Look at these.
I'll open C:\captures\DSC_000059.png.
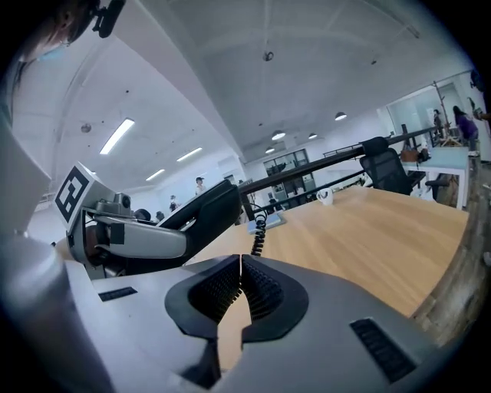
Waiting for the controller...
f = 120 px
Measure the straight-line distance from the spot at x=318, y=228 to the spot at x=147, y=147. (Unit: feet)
Approx. 16.9 feet.
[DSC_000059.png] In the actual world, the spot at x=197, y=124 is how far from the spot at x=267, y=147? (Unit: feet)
Approx. 12.1 feet.
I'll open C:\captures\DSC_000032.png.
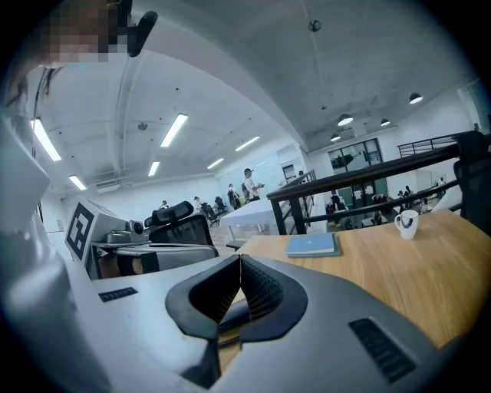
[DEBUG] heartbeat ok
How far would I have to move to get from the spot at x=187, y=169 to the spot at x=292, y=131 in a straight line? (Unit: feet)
Approx. 17.3 feet.
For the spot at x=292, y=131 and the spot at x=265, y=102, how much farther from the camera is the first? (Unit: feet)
Approx. 4.2 feet.
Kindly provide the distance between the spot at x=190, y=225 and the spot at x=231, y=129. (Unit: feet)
Approx. 13.8 feet.
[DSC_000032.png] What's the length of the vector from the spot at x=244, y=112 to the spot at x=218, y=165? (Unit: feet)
Approx. 10.6 feet.
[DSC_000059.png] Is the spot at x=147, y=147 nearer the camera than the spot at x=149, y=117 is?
No.
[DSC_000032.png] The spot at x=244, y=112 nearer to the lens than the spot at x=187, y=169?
Yes.
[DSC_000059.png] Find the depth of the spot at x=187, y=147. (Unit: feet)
Approx. 14.4 feet.
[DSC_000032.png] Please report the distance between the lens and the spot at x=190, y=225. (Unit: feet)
Approx. 3.2 feet.
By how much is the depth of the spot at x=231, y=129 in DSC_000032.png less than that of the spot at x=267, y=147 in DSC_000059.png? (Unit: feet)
5.9 feet.
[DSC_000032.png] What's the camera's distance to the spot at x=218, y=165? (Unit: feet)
Approx. 19.6 feet.
